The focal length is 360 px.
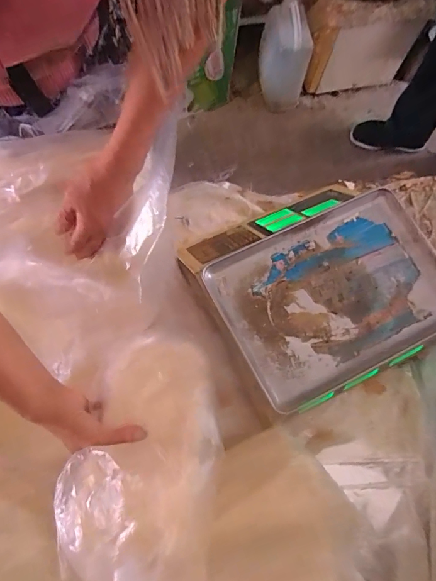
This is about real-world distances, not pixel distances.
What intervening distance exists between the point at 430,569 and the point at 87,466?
0.496 meters

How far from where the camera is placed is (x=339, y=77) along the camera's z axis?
1304 mm

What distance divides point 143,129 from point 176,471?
1.231 ft

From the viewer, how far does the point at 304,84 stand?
4.387 feet

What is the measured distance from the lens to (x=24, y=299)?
442mm

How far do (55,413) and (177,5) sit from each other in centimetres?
36.6

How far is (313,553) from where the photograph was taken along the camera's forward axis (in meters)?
0.364

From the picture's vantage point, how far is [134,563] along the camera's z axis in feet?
1.047

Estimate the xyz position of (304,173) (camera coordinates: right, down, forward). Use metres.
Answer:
(0.316, -0.425, 1.402)

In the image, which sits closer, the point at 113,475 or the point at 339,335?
the point at 113,475

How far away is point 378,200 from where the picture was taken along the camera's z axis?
59.7cm

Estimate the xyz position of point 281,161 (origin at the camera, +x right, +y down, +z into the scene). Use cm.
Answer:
(23.0, -46.9, 140.2)

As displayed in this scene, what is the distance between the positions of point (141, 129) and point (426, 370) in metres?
0.538

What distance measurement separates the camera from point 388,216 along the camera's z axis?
0.589m

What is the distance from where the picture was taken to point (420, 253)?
22.46 inches

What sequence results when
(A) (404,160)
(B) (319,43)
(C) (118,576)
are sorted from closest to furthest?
(C) (118,576)
(B) (319,43)
(A) (404,160)

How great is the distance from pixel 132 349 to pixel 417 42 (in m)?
1.411

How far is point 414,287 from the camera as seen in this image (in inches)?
21.80

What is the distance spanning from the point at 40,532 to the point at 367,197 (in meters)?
0.672

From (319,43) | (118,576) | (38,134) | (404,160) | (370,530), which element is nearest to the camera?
(118,576)

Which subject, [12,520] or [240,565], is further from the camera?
[12,520]

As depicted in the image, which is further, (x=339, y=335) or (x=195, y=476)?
(x=339, y=335)

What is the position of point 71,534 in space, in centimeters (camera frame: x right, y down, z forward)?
(-14.4, 24.1, 32.2)
